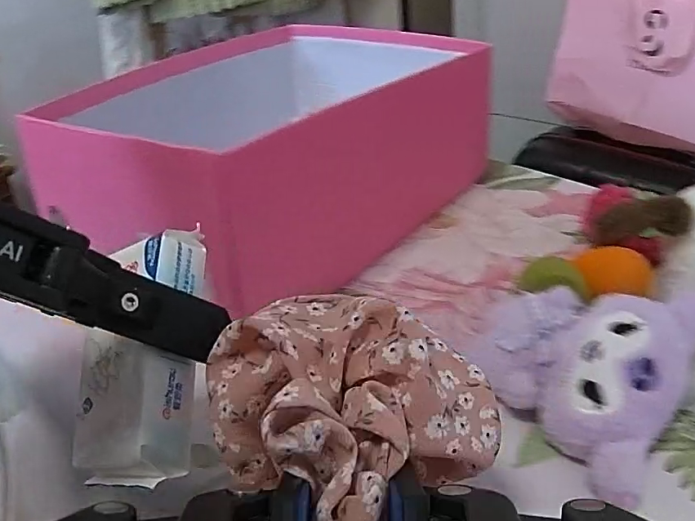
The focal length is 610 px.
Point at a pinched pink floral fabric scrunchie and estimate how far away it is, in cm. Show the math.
Position in the image: (325, 389)
Opposite edges: (233, 476), (496, 452)
Apparent size = sqrt((496 - 233)^2 + (476 - 452)^2) = 264 px
True size ≈ 6.0 cm
Depth = focal length * true size / apparent size = 610 * 6.0 / 264 = 13.9 cm
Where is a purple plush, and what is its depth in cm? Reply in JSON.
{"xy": [602, 371], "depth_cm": 22.9}
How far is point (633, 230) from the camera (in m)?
0.30
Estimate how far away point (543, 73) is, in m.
0.99
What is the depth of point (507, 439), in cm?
25.0
